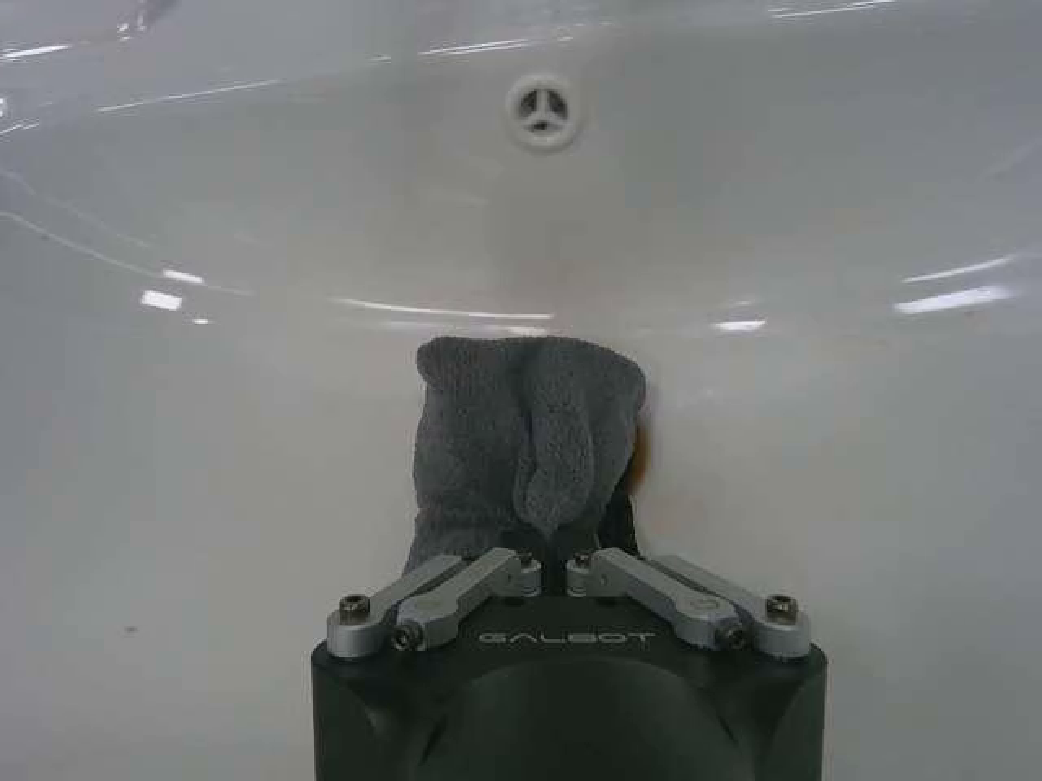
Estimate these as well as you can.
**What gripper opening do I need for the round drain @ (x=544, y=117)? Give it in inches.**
Around 1.1 inches across.

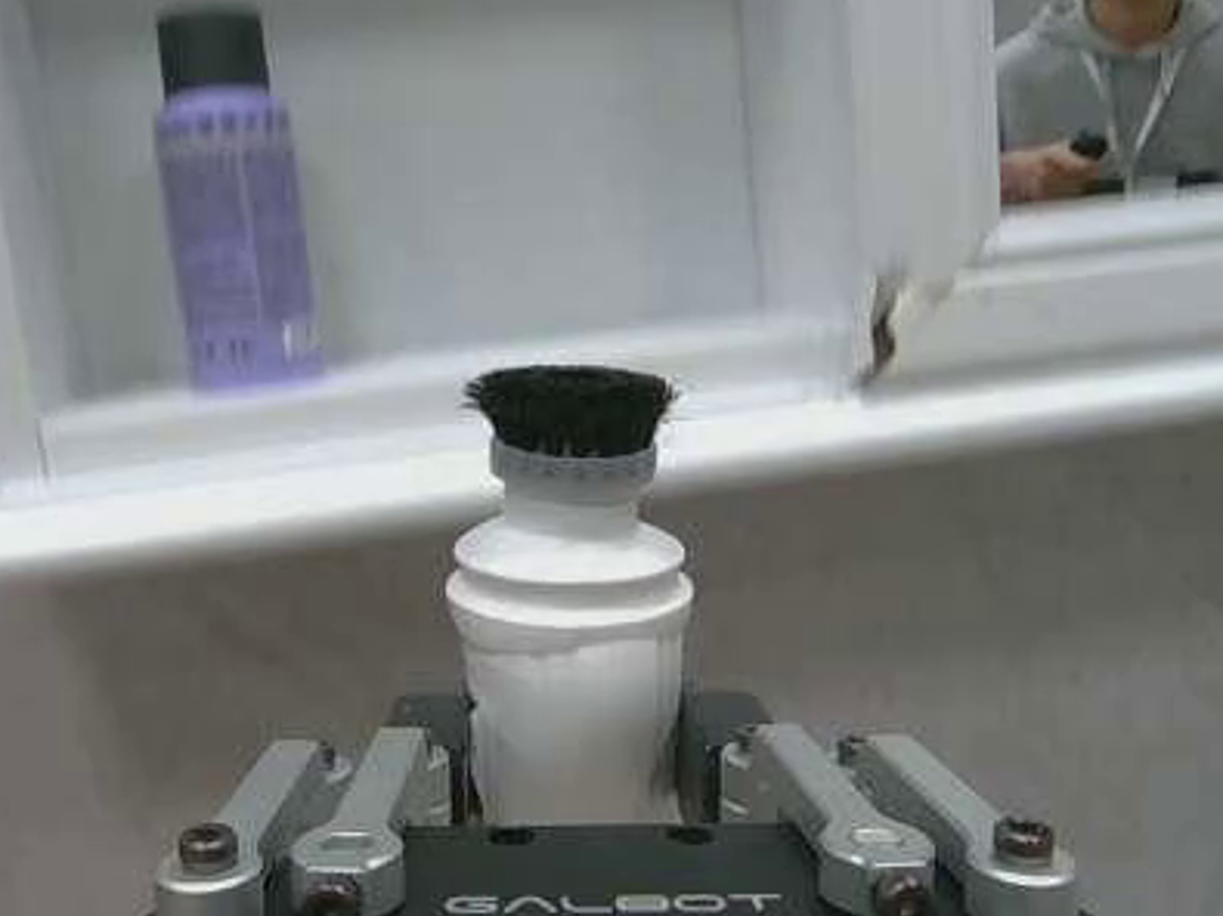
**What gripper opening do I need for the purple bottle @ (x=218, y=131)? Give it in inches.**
Around 1.6 inches across.

